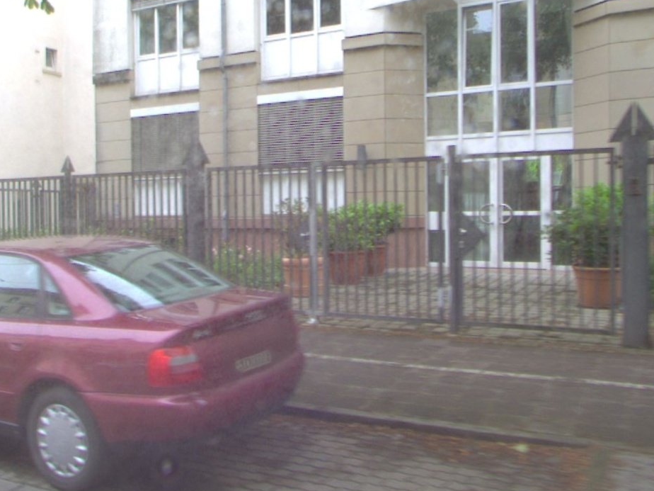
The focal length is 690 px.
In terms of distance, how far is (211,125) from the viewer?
16.3 meters

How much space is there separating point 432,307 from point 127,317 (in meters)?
6.54

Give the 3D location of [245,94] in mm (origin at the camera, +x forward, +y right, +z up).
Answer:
(15846, -1885, 3350)

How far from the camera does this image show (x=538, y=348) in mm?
7259

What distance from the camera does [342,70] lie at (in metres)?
15.0

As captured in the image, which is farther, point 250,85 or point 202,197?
point 250,85

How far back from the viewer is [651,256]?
7186 mm

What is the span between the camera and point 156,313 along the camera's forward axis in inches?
159

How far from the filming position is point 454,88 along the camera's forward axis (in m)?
15.3

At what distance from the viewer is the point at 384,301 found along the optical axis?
10.3 m

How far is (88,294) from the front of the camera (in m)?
4.08

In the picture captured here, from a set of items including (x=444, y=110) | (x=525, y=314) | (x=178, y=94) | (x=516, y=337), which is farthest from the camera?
(x=178, y=94)

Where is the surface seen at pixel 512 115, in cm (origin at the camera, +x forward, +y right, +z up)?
(1645, 428, 291)

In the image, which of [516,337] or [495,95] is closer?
[516,337]

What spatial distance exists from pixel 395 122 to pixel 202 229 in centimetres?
632

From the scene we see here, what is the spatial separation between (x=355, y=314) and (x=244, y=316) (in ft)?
17.3

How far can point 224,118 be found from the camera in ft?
52.4

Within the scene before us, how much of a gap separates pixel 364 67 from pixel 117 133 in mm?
6943

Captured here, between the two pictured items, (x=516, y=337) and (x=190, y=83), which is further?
(x=190, y=83)

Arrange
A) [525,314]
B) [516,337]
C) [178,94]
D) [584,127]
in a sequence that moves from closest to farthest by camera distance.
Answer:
[516,337] → [525,314] → [584,127] → [178,94]

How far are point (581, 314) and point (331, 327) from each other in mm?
3177

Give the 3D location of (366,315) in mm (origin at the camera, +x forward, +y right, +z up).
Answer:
(8506, 464, -810)

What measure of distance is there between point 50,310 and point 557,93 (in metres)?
15.2
